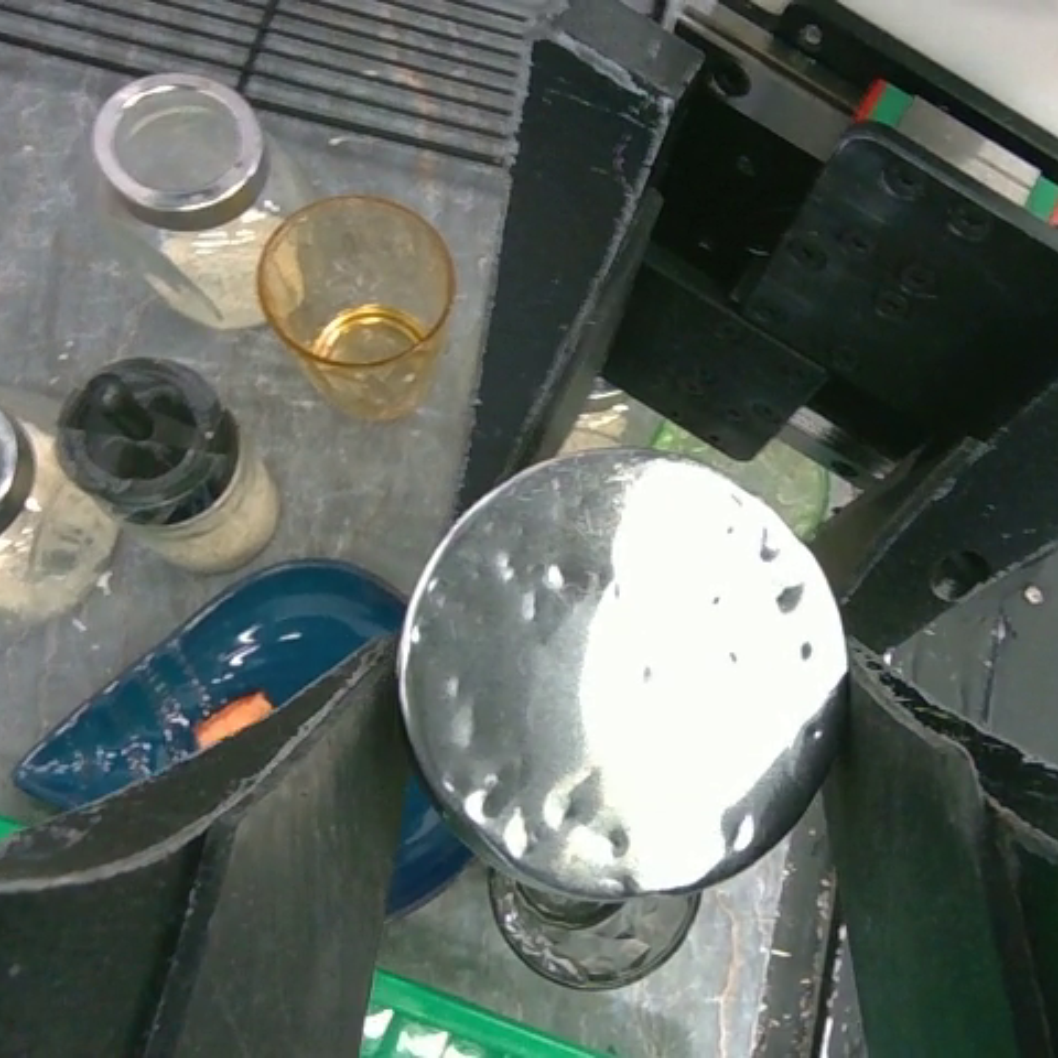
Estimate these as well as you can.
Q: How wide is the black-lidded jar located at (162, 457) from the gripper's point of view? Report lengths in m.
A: 0.057 metres
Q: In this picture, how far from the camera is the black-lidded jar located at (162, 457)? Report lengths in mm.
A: 356 millimetres
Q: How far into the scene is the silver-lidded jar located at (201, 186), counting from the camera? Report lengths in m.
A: 0.396 metres
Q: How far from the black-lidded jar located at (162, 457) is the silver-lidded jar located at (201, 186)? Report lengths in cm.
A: 12.3 centimetres
